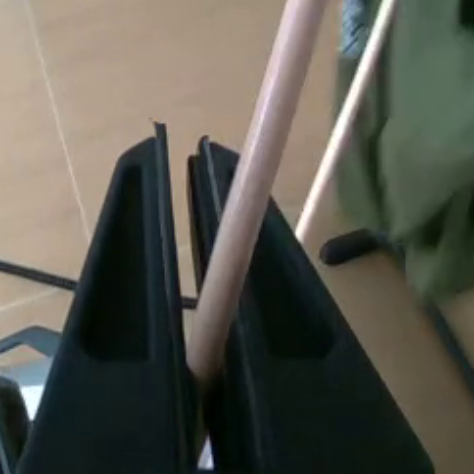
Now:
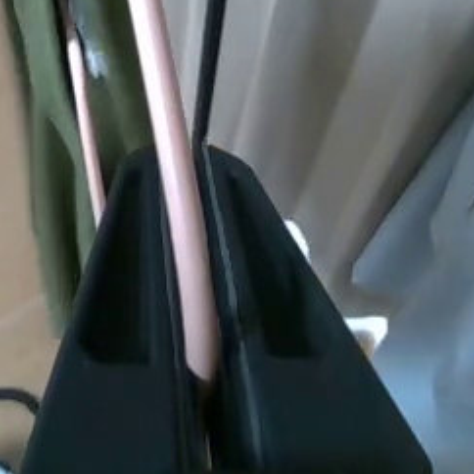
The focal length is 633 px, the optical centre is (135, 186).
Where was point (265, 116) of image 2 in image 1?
out of view
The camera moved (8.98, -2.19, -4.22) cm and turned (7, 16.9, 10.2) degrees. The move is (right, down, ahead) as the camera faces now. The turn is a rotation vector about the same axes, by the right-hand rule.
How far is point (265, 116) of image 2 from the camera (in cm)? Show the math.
In image 1: out of view, so can't triangulate
Depth by eye ≈ 110.8 cm
